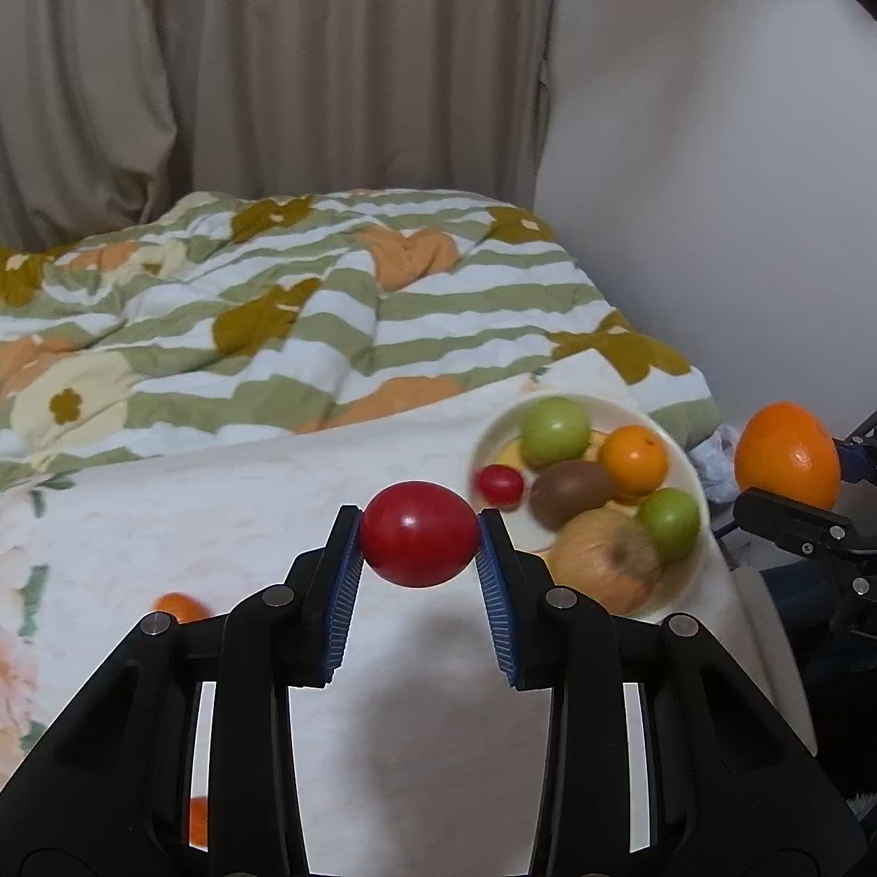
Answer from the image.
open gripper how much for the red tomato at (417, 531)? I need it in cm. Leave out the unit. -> 3.0
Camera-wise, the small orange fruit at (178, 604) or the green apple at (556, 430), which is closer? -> small orange fruit
